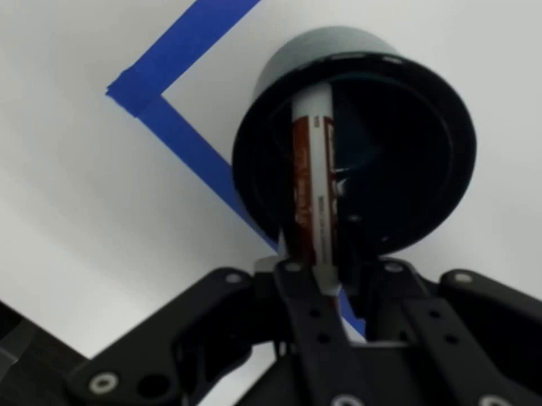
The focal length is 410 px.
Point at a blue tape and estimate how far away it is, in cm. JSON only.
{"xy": [162, 65], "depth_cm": 25.1}
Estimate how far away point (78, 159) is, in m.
0.290
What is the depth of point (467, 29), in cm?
22.9
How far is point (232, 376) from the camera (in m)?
0.404
